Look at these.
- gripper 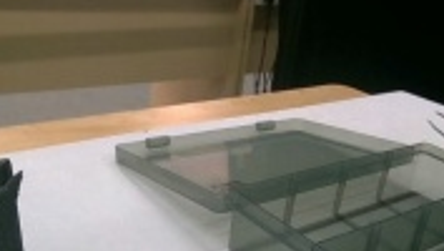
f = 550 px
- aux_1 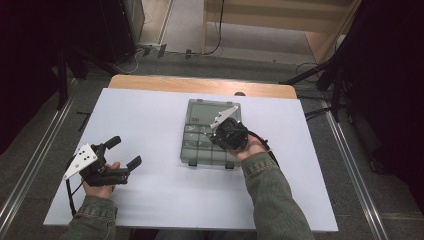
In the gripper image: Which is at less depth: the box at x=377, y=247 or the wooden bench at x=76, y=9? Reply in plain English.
The box, it seems.
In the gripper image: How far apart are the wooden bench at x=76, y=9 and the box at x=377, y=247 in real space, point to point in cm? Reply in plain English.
Close to 137.6 cm.
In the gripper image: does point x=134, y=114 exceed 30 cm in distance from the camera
yes
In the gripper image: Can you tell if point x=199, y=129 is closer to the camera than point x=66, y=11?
yes
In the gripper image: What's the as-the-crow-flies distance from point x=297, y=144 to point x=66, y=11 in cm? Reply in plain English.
roughly 118.3 cm
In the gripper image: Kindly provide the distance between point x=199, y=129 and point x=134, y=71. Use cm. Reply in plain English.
Somewhere around 121.2 cm.
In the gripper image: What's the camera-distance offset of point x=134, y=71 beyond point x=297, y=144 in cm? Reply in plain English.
About 119.1 cm further away.
